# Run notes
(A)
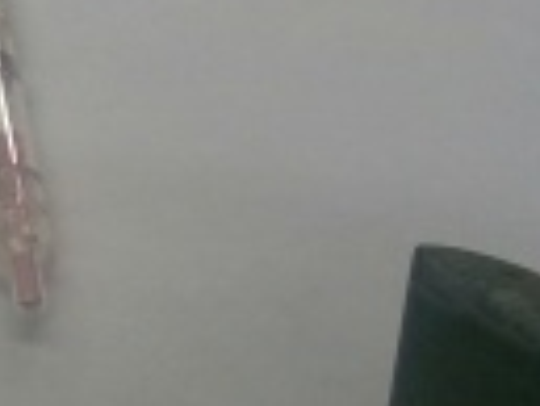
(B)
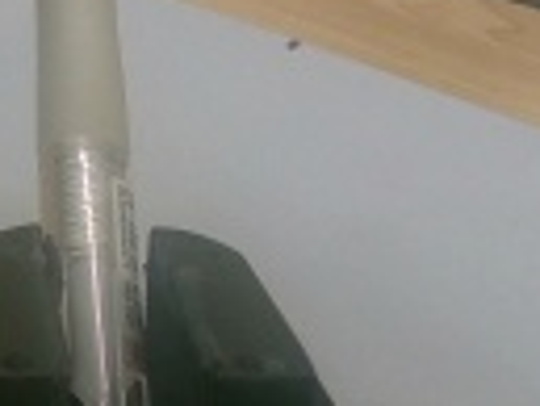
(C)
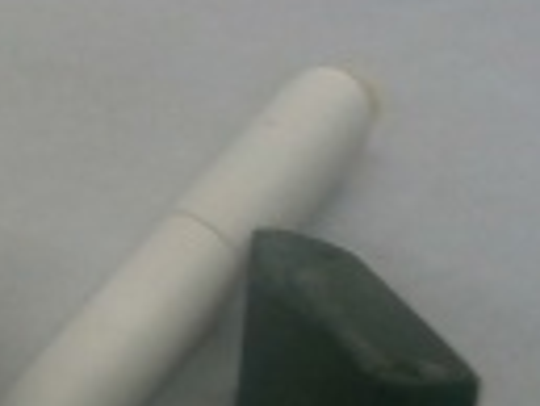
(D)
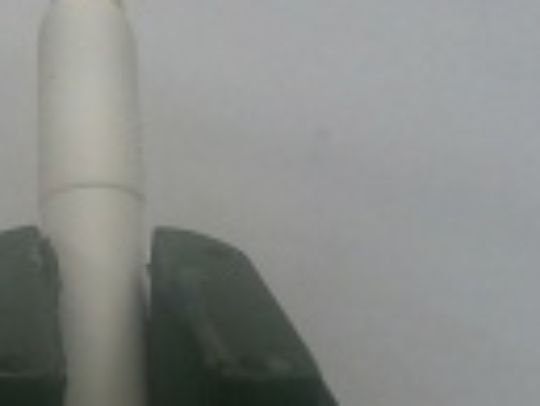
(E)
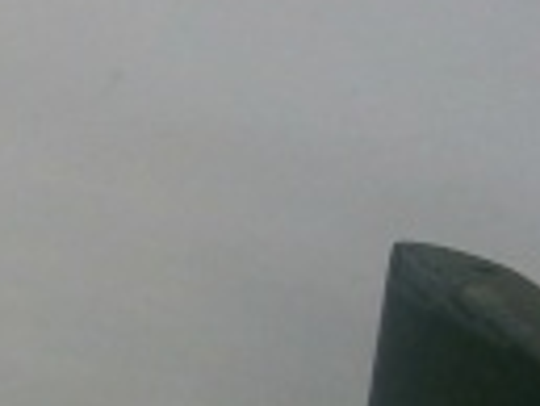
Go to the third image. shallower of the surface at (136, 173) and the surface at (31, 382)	The surface at (31, 382)
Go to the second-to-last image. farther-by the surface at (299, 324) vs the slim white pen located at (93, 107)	7.5 cm
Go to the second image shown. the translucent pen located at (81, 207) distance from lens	10.3 cm
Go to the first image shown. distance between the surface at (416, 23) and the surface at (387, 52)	1.1 cm
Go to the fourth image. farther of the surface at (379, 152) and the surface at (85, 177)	The surface at (379, 152)
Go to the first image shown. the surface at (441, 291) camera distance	10.0 cm
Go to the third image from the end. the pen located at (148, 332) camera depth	10.2 cm
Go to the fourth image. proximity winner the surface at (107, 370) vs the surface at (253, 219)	The surface at (107, 370)
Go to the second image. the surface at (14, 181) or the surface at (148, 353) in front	The surface at (148, 353)
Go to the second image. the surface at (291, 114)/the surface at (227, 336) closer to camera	The surface at (227, 336)
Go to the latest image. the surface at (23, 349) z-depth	15.9 cm
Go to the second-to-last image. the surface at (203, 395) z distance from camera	8.1 cm
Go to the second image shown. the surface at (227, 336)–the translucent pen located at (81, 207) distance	2.8 cm
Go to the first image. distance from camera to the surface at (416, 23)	21.0 cm
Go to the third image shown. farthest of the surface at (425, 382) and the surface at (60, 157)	The surface at (60, 157)
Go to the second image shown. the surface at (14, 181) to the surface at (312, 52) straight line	13.0 cm
